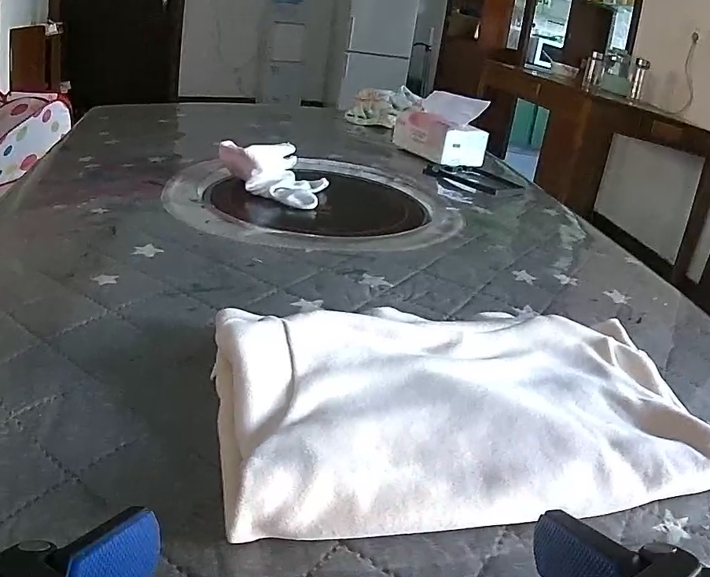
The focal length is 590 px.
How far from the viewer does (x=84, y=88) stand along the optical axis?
4.11m

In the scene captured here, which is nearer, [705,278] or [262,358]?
[262,358]

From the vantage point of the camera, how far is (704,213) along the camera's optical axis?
2098 millimetres

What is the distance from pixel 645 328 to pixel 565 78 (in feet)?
6.79

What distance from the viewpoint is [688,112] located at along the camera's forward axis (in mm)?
2158

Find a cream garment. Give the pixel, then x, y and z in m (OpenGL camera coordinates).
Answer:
[439, 416], at (0.040, -0.060, -0.269)

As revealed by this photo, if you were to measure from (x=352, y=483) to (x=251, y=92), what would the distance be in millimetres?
4546

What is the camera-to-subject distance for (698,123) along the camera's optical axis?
2.10 m

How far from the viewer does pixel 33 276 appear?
399 mm

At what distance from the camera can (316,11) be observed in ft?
13.65

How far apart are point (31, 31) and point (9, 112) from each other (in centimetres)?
109.6

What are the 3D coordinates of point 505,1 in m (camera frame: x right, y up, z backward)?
(1.099, 2.164, -3.888)

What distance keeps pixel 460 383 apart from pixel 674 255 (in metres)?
2.41

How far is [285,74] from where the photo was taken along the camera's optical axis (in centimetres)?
431.8

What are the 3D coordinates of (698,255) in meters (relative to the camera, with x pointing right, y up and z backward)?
(1.434, 0.181, -2.152)

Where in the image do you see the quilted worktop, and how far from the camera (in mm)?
[45, 322], 342 mm

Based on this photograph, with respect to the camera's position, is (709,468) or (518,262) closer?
(709,468)

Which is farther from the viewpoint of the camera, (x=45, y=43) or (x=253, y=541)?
(x=45, y=43)

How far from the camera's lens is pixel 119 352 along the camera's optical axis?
12.76 inches
